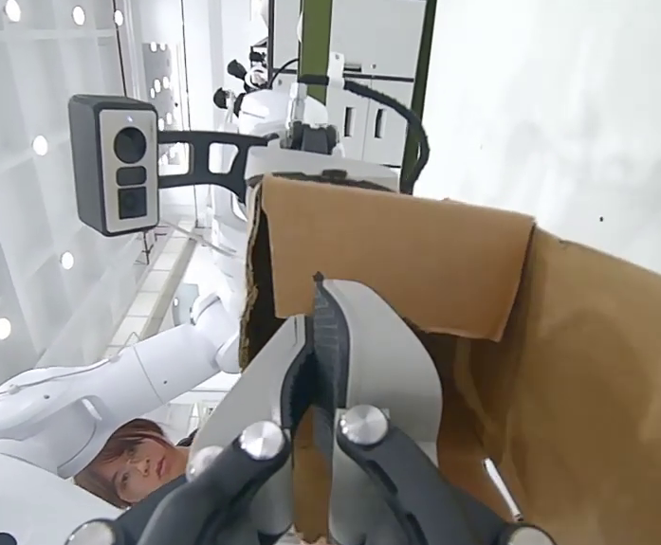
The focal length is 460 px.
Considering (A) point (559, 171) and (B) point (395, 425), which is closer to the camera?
(B) point (395, 425)

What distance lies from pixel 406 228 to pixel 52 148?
595.2 cm

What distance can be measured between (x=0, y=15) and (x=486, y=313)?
5.791m

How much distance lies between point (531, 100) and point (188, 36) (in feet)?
20.489

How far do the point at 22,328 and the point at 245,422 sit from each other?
569.5 centimetres

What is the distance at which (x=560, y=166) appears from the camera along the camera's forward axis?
1.057 feet

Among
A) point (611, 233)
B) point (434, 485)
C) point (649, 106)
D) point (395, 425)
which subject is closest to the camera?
point (434, 485)

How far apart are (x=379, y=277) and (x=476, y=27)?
0.411 m

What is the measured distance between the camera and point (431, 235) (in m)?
0.154

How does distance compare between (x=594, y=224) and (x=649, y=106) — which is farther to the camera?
(x=594, y=224)

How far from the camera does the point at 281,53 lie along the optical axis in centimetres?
157.1

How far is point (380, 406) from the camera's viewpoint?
0.302 ft

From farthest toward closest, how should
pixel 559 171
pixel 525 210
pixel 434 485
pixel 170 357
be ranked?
pixel 170 357 > pixel 525 210 > pixel 559 171 > pixel 434 485

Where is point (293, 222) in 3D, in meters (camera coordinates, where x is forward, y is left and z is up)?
(0.150, 0.012, 0.017)

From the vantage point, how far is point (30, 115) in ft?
15.476

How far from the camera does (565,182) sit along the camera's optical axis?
316 mm

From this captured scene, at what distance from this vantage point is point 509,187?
1.295 feet

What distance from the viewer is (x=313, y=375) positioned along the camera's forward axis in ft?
0.366

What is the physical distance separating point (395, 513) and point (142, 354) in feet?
1.838

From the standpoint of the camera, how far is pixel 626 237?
25.7cm

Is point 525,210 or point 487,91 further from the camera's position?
point 487,91

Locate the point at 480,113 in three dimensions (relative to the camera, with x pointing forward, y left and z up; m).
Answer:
(0.451, -0.148, 0.158)

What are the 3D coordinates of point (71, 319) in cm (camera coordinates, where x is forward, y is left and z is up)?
(534.6, 312.5, -55.9)
